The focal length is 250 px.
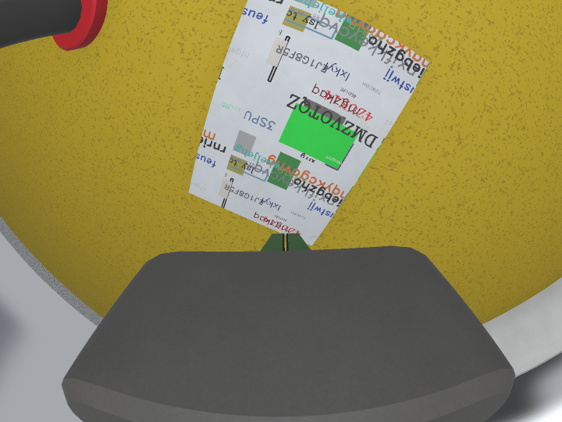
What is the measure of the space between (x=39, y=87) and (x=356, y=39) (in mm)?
414

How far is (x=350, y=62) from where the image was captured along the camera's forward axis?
0.167 meters

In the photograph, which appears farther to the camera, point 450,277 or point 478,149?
point 450,277

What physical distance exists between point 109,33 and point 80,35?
3.5cm

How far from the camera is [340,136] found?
205mm

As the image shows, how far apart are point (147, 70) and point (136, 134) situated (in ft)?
0.245

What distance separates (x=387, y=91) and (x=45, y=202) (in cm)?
59.5

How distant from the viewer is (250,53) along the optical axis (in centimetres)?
17.5

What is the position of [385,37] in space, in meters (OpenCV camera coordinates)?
(0.080, -0.132, 0.149)

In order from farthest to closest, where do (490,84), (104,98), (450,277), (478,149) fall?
1. (450,277)
2. (104,98)
3. (478,149)
4. (490,84)

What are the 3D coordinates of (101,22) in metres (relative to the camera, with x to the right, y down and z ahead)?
(-0.188, -0.198, 0.165)

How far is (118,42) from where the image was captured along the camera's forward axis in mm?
182

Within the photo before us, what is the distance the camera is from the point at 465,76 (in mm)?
157

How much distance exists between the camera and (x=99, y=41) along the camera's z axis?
0.181m

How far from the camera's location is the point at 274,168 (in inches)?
9.19

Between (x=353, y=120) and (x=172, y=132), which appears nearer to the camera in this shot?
(x=353, y=120)

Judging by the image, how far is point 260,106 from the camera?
201 mm
